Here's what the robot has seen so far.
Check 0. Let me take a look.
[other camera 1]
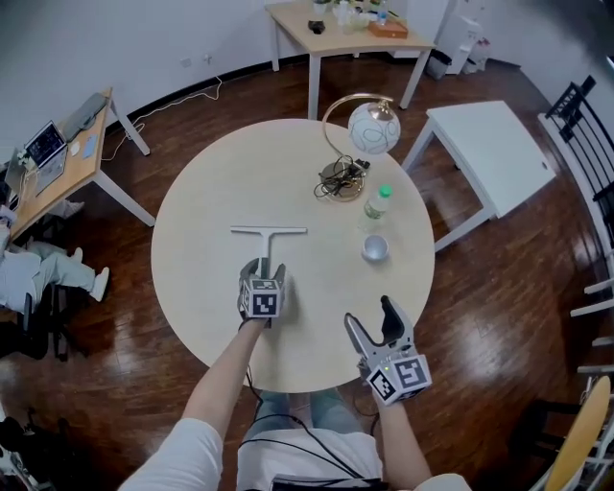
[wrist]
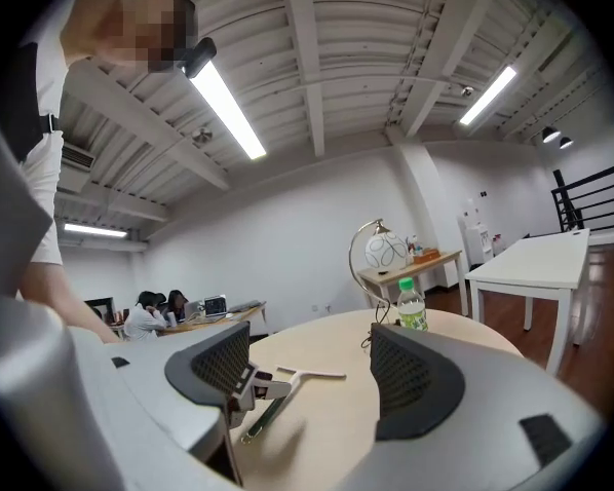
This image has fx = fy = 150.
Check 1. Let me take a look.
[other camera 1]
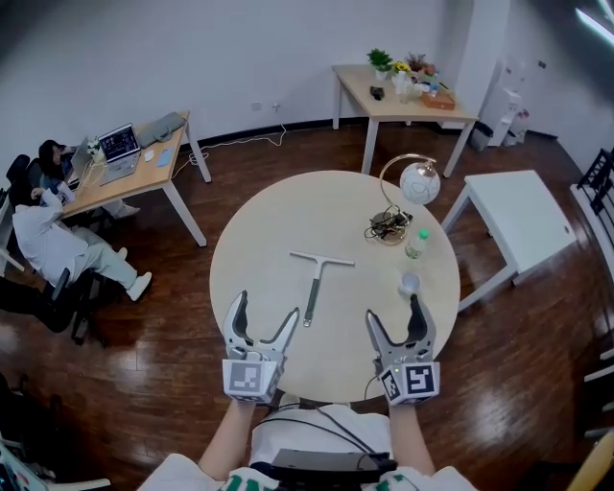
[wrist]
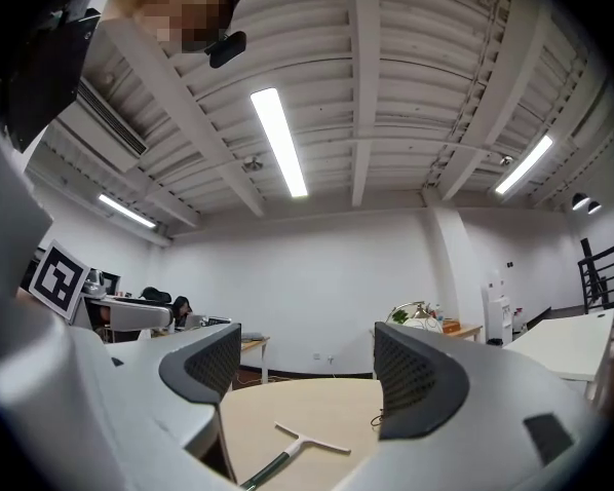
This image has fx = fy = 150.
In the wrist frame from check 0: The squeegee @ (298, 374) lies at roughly 42 centimeters from the camera.
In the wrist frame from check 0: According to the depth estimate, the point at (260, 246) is 244 centimeters from the camera.
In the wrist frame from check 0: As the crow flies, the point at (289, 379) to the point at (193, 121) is 243 centimeters.
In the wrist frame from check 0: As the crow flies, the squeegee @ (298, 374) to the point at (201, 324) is 134 centimeters.
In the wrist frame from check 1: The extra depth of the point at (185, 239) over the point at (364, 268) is 77 centimeters.
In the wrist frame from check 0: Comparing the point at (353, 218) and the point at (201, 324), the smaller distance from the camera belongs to the point at (201, 324).
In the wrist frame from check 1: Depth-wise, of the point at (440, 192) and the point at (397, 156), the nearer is the point at (397, 156).
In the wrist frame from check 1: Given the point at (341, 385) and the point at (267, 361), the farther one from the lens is the point at (267, 361).
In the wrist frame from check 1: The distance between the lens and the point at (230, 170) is 179 centimeters.
